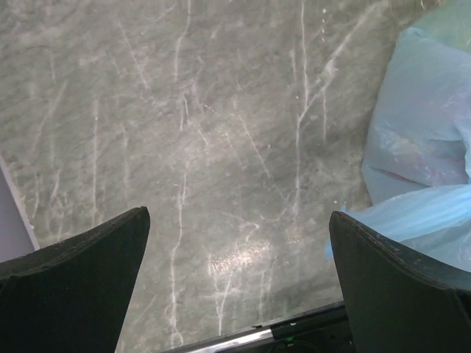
(1) hmm, the plastic bag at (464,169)... left of my hand or right?
Solution: right
(2) would 1.9in of forward travel leave the gripper short of the plastic bag
Yes or no?
Solution: yes
